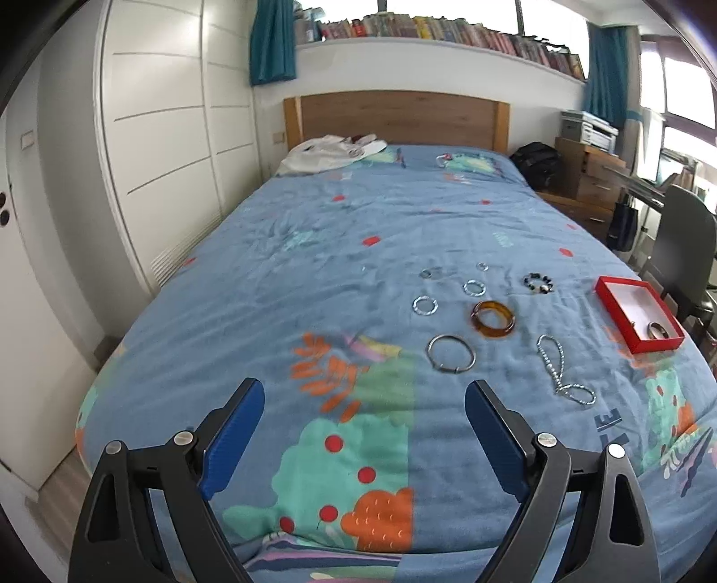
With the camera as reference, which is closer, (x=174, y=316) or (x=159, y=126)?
(x=174, y=316)

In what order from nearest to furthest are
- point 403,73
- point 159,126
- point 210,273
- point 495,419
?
1. point 495,419
2. point 210,273
3. point 159,126
4. point 403,73

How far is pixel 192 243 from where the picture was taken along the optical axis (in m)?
1.116

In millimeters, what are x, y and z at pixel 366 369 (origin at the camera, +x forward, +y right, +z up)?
(363, 3, -85)

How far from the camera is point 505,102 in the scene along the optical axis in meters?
1.334

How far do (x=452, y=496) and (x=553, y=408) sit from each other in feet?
0.591

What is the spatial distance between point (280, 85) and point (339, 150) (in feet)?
2.752

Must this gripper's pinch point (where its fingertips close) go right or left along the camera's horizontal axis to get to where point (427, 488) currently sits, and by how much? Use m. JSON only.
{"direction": "right", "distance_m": 0.067}

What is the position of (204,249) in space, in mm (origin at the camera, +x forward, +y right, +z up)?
(705, -470, 166)

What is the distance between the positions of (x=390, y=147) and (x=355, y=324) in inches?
54.67

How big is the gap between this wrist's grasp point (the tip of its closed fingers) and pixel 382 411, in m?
0.205

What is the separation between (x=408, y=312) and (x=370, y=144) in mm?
1297

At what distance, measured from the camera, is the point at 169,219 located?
36.20 inches

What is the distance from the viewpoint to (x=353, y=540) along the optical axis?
19.9 centimetres

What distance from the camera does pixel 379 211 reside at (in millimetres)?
800

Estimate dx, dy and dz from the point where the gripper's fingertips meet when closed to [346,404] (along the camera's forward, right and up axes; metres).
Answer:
(0.193, -0.021, -0.086)

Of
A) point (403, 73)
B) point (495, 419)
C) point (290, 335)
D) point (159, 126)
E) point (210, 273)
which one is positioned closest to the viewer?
point (495, 419)

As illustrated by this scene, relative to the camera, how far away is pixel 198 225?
1.150 meters

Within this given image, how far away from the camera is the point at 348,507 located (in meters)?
0.228

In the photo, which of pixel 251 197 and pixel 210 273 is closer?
pixel 210 273

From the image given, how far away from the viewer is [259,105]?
1512 millimetres

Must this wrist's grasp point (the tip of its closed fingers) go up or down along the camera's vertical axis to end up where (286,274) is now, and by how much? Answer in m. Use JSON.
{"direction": "up", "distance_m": 0.099}

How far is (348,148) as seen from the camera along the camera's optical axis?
4.372ft

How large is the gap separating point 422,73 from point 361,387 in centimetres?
196.7

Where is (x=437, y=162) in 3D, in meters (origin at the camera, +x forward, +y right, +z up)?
(1.318, 0.397, 0.777)

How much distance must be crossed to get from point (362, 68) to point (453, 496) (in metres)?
2.108
